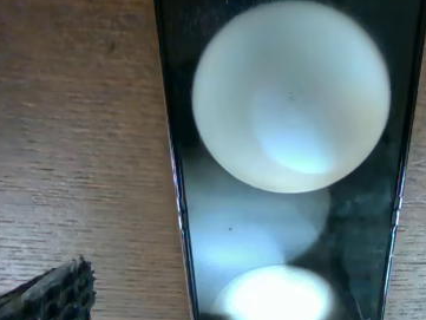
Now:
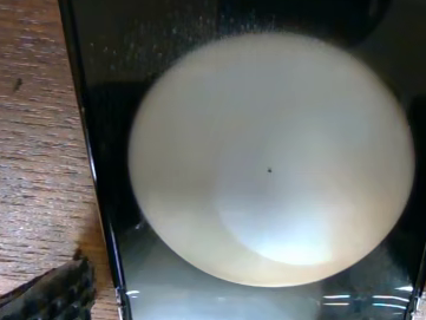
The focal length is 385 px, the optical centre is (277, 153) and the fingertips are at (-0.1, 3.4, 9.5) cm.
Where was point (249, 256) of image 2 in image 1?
[277, 168]
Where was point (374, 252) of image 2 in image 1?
[366, 162]
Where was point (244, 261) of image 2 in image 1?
[274, 172]
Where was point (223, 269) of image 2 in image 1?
[259, 180]
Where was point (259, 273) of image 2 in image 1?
[283, 181]
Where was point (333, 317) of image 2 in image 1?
[339, 218]
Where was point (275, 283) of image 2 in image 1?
[295, 189]
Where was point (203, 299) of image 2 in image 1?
[243, 205]
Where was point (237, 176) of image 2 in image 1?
[269, 105]
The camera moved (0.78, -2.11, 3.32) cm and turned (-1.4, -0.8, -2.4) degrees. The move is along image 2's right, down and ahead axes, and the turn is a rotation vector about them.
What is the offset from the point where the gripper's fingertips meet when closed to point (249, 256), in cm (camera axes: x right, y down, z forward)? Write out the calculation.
Same point in image 1: (277, 168)
Lens distortion: small
With the camera's turn undone = (277, 168) rotated by (1.4, 0.8, 2.4) degrees = (282, 159)
Shift in y = 159 − 256 = -97 px
Pixels from centre = 159 − 153 = 6 px
Depth = (focal length × move down − pixels from centre × move ahead) ÷ shift = (385 × (-2.11) − 6 × 3.32) ÷ (-97) = (-812.35 − 19.92) ÷ (-97) = -832.27 ÷ (-97) = 8.6 cm
Right of the camera = (x − centre x) × depth ÷ focal length = (249 − 277) × 8.6 ÷ 385 = -0.6 cm
Down from the camera = (y − centre y) × depth ÷ focal length = (256 − 153) × 8.6 ÷ 385 = 2.3 cm
Offset = (right, down, depth) − fingertips = (-0.6, 2.3, 8.6) − (-0.1, 3.4, 9.5) = (-0.5, -1.1, -0.9) cm
Between the fingers? maybe
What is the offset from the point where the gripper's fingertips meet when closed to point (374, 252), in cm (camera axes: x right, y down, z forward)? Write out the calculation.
Same point in image 1: (366, 162)
Lens distortion: small
With the camera's turn undone = (366, 162) rotated by (1.4, 0.8, 2.4) degrees = (371, 156)
Shift in y = 156 − 252 = -96 px
Pixels from centre = 156 − 153 = 3 px
Depth = (focal length × move down − pixels from centre × move ahead) ÷ shift = (385 × (-2.11) − 3 × 3.32) ÷ (-96) = (-812.35 − 9.96) ÷ (-96) = -822.31 ÷ (-96) = 8.6 cm
Right of the camera = (x − centre x) × depth ÷ focal length = (374 − 277) × 8.6 ÷ 385 = 2.2 cm
Down from the camera = (y − centre y) × depth ÷ focal length = (252 − 153) × 8.6 ÷ 385 = 2.2 cm
Offset = (right, down, depth) − fingertips = (2.2, 2.2, 8.6) − (-0.1, 3.4, 9.5) = (2.3, -1.2, -0.9) cm
Between the fingers? maybe
